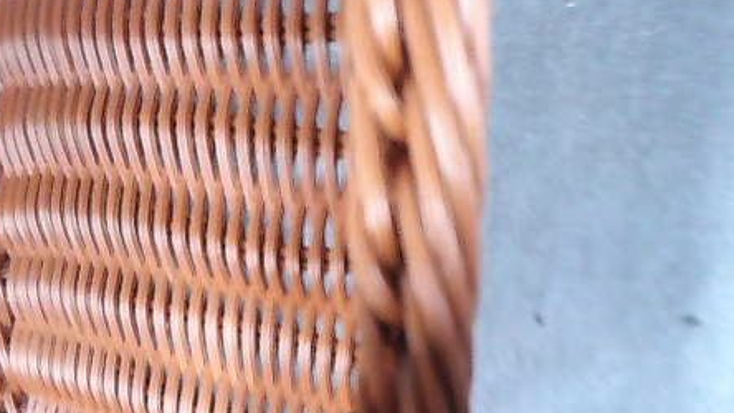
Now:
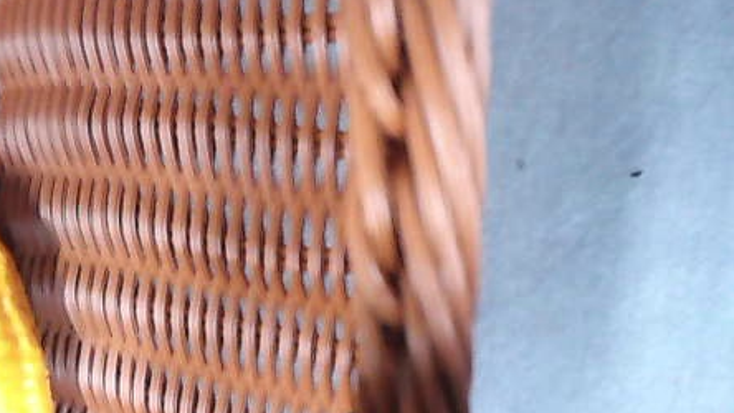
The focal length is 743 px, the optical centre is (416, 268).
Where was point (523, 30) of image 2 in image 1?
[524, 157]
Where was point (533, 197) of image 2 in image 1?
[557, 360]
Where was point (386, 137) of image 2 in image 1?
moved
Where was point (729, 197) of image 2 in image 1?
out of view
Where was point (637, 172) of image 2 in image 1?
[692, 320]
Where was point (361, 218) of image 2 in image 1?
moved
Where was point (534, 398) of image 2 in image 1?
out of view
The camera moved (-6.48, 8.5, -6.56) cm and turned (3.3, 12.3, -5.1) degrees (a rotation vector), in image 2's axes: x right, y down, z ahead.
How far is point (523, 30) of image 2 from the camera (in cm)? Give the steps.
Match in image 1: (524, 157)
Lens distortion: small
Corrected for the turn = (524, 157) rotated by (-3.3, -12.3, 5.1) degrees = (371, 204)
Parallax in y = 204 − 30 = 174 px
Pixels from centre = 204 − 268 = -64 px
Depth = (focal length × move down − pixels from centre × move ahead) ÷ parallax = (743 × 8.5 − (-64) × (-6.56)) ÷ 174 = (6315.5 − 419.84) ÷ 174 = 5895.66 ÷ 174 = 33.9 cm
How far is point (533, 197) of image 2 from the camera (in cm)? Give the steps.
Match in image 1: (557, 360)
Lens distortion: small
Corrected for the turn = (557, 360) rotated by (-3.3, -12.3, 5.1) degrees = (386, 407)
Parallax in y = 407 − 197 = 210 px
Pixels from centre = 407 − 268 = 139 px
Depth = (focal length × move down − pixels from centre × move ahead) ÷ parallax = (743 × 8.5 − 139 × (-6.56)) ÷ 210 = (6315.5 − (-911.84)) ÷ 210 = 7227.34 ÷ 210 = 34.4 cm
